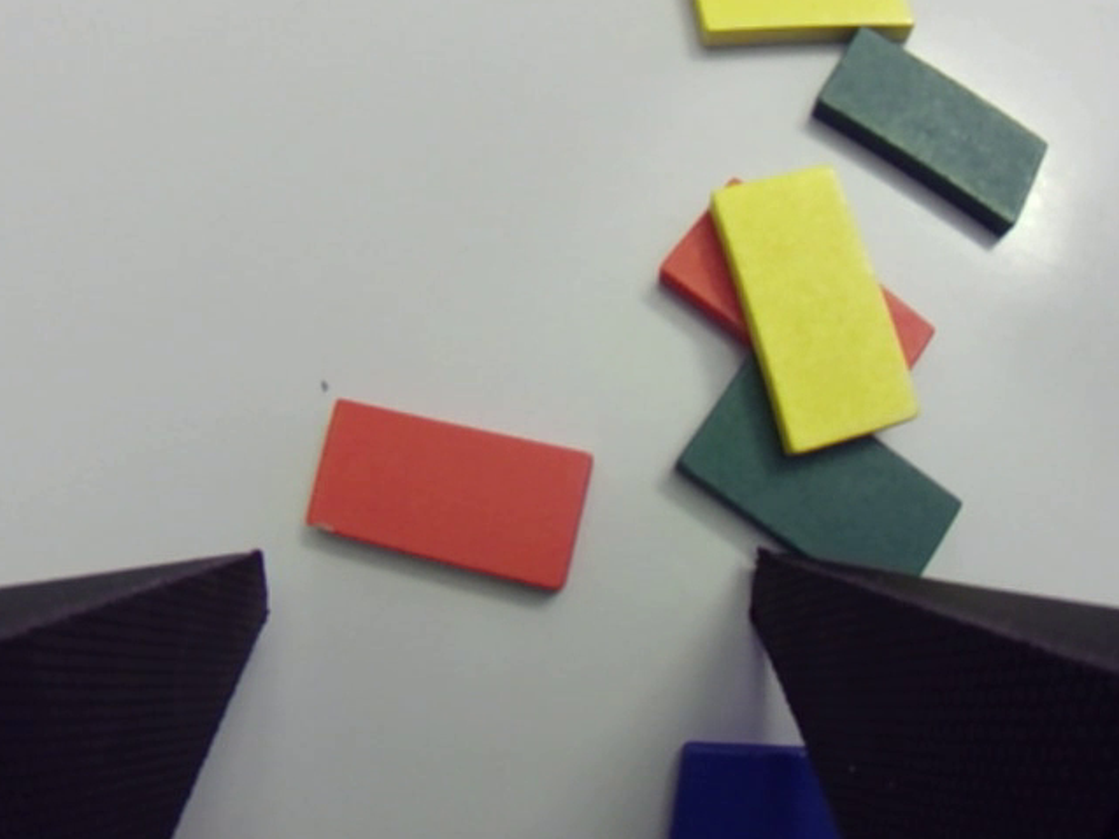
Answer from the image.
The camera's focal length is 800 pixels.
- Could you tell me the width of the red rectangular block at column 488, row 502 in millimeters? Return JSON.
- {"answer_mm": 21}
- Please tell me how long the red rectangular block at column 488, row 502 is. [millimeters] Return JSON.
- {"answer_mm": 42}
